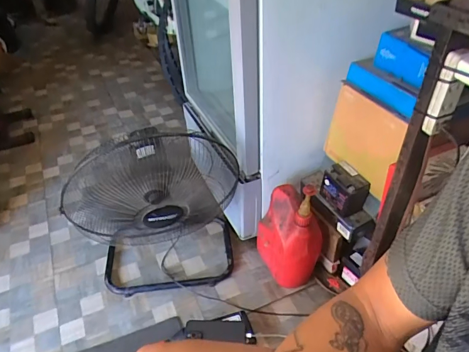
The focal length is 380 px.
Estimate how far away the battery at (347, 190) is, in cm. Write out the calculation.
Edges: (322, 179), (365, 201)
Actual size ~ 13.6 cm
Apparent size = sqrt((365 - 322)**2 + (201 - 179)**2) = 48 px
Distance from the camera = focal length * actual size / apparent size = 380 * 13.6 / 48 = 107.7 cm
